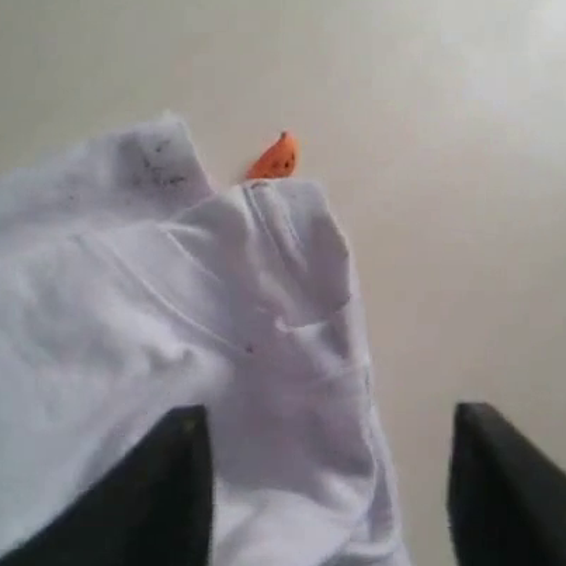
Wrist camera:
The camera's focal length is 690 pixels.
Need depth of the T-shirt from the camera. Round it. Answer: 24 centimeters.
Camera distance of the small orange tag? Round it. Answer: 29 centimeters.
